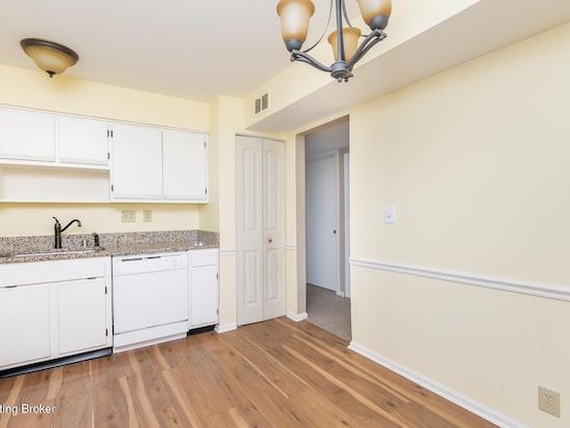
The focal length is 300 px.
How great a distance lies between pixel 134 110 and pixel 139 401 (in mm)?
2553

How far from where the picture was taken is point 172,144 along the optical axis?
10.3 feet

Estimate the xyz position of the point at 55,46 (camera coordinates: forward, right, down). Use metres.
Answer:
(2.08, -1.64, -1.20)

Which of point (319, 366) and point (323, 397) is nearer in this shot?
point (323, 397)

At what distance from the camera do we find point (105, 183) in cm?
303

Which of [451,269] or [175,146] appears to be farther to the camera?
[175,146]

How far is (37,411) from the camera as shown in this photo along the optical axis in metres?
1.79

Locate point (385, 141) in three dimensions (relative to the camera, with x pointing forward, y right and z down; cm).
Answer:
(240, 79, -58)

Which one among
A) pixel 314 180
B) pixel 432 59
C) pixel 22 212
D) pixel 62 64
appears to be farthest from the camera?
pixel 314 180

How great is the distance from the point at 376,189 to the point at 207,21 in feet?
5.66

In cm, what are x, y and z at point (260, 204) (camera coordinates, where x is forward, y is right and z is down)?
(337, -28, -11)

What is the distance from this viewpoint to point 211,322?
10.0 feet

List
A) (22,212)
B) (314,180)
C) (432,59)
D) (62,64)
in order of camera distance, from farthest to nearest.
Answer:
(314,180), (22,212), (62,64), (432,59)

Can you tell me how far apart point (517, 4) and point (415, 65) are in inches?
23.0

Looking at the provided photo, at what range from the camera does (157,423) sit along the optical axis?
5.66 ft

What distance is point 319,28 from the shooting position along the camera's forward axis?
201 centimetres

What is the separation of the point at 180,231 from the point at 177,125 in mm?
1182

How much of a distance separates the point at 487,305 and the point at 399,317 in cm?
64

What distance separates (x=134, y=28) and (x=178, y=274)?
2042mm

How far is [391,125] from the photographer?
7.70 ft

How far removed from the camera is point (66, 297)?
2348 millimetres

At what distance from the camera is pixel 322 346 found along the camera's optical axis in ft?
8.96
